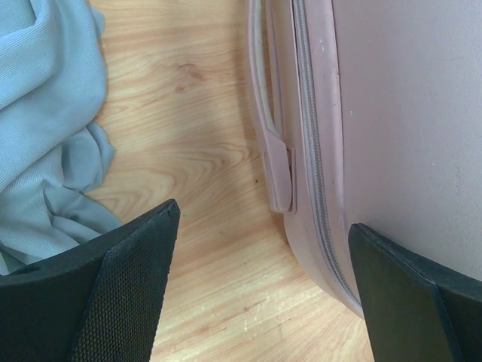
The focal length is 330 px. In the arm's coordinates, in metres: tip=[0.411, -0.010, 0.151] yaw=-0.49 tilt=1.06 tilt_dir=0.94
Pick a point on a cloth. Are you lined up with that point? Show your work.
Cloth: at (7, 113)
Going straight down, the gripper lands at: (225, 231)
Offset right in the image ≈ -0.149 m
Offset up in the image ≈ 0.069 m
Image right, in the arm's axes = (cos(yaw), sin(yaw)) = (cos(-0.49), sin(-0.49)) = (0.882, -0.471)
Image up, in the arm's axes = (-sin(yaw), cos(yaw)) = (0.471, 0.882)
Move = offset right · image right + offset up · image up = -0.149 · (0.882, -0.471) + 0.069 · (0.471, 0.882) = (-0.099, 0.131) m
Goal = tip + move = (0.411, -0.010) + (-0.099, 0.131) = (0.312, 0.121) m
Length of the move = √((-0.099)² + 0.131²) = 0.164 m
Lined up (within 0.02 m)? 0.164 ≥ 0.02, so no
